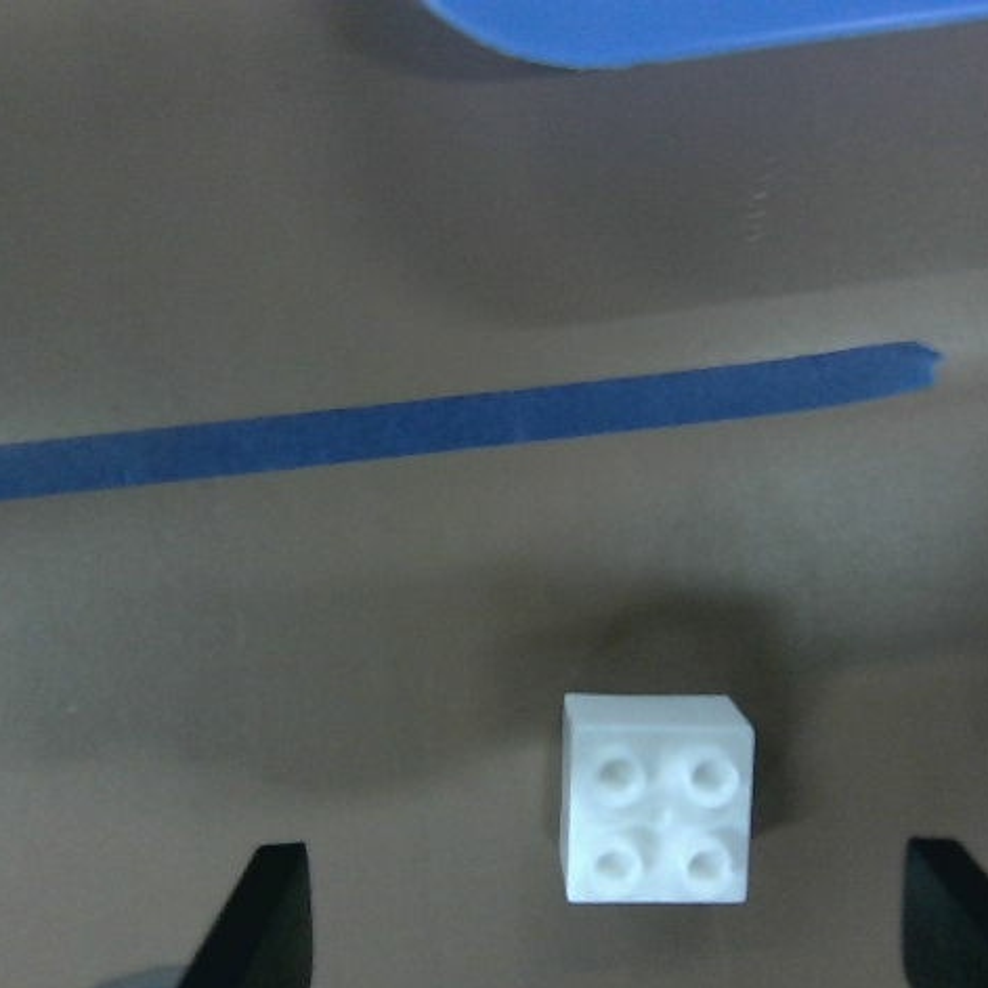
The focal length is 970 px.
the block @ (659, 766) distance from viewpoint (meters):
0.172
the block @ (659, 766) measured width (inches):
1.3
